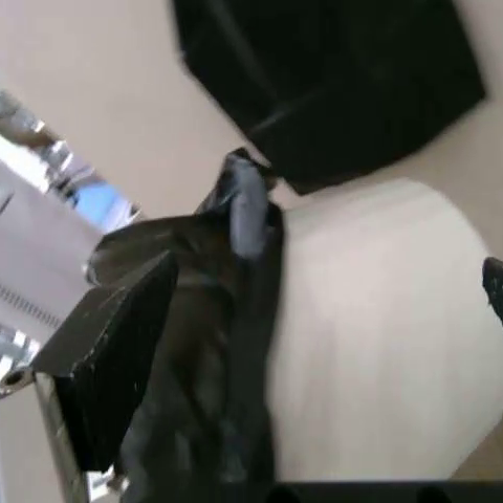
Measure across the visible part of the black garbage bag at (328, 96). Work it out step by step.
Physical span ≈ 33.5 cm
Endpoints: (214, 96), (483, 96)
Apparent span = 483 − 214 = 269 px
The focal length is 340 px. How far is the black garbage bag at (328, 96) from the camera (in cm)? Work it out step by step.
Distance from the camera = focal length × physical span / apparent span = 340 × 33.5 / 269 = 42.3 cm
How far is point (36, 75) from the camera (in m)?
0.59
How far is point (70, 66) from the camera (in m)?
0.55
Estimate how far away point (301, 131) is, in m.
0.47
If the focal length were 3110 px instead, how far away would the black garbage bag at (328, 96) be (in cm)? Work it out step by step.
Distance from the camera = focal length × physical span / apparent span = 3110 × 33.5 / 269 = 387.3 cm
